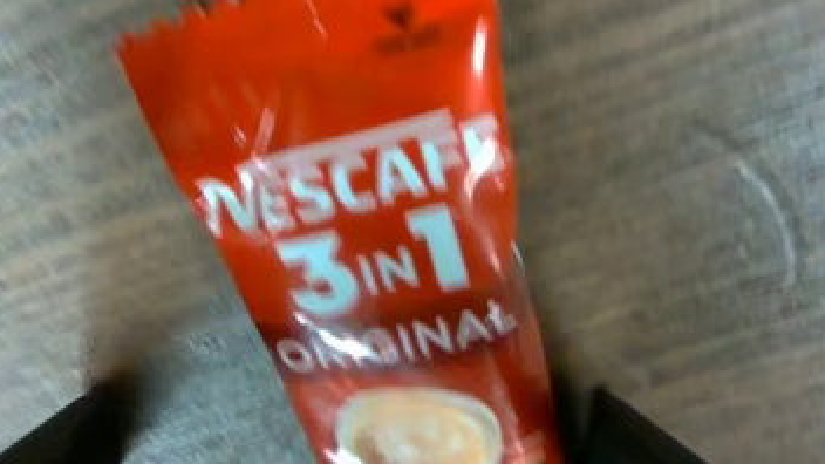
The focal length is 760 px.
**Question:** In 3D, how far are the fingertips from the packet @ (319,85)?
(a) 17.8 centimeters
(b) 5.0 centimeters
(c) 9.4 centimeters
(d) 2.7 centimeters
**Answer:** b

